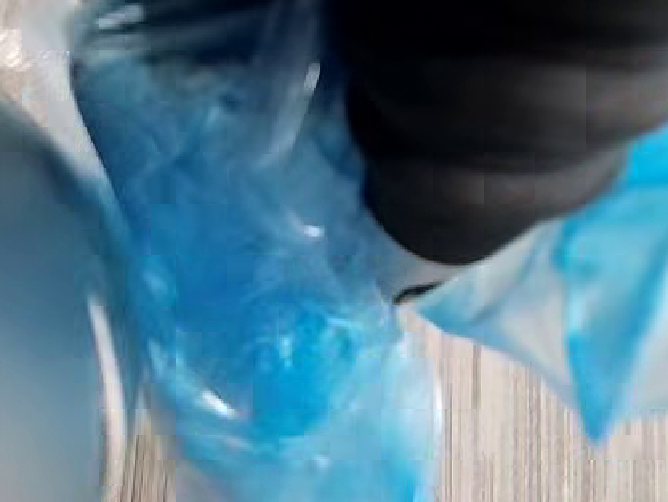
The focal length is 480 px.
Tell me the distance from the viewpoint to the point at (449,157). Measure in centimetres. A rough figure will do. 6 centimetres
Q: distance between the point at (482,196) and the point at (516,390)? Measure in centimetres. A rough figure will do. 80 centimetres
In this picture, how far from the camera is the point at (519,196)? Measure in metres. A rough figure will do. 0.06 metres
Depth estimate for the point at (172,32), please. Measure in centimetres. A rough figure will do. 7 centimetres
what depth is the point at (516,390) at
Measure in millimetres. 781 millimetres
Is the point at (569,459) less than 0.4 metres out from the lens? No
